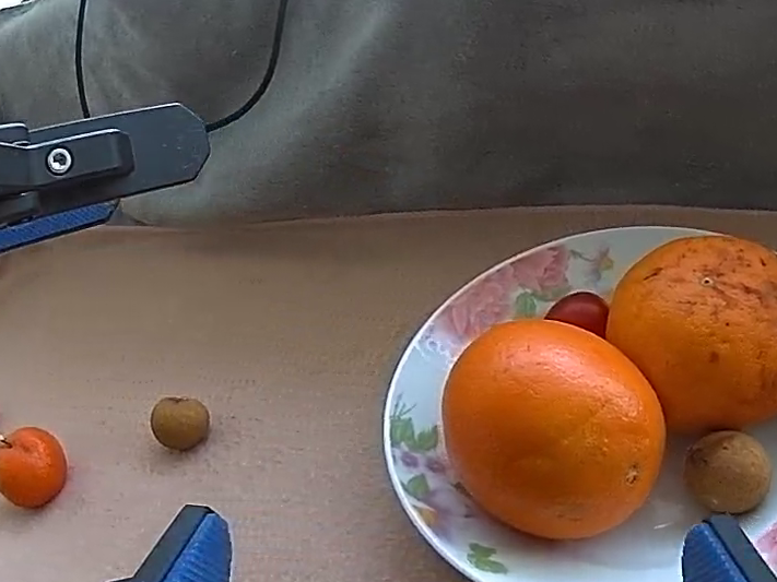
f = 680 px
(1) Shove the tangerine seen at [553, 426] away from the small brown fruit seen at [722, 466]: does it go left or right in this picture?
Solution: left
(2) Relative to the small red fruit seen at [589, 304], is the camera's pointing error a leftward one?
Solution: yes
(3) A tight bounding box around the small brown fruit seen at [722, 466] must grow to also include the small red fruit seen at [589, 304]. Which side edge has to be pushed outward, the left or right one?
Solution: left
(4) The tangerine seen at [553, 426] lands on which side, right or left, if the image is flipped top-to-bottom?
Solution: right
